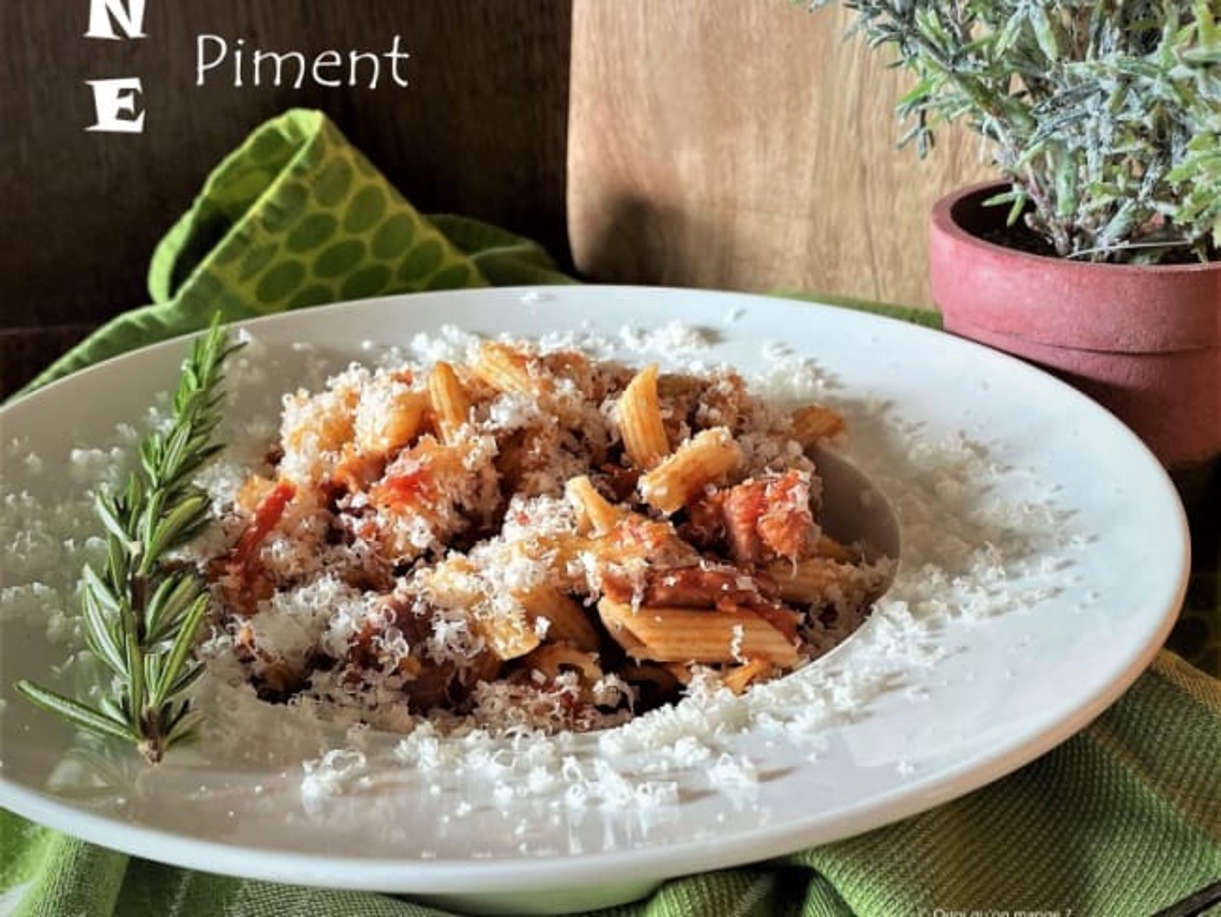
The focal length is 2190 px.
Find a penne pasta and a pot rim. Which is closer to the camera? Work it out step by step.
Penne pasta: pixel (534, 542), depth ≈ 52.0 cm
Pot rim: pixel (996, 186), depth ≈ 64.6 cm
Compare the depths: 52.0 < 64.6
Answer: penne pasta
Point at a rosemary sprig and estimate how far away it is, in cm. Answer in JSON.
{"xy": [139, 577], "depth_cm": 49.9}
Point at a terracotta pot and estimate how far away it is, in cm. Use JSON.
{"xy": [1092, 324], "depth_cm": 58.8}
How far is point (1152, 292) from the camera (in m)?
0.577
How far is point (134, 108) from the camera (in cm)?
80.0
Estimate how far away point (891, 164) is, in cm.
74.6
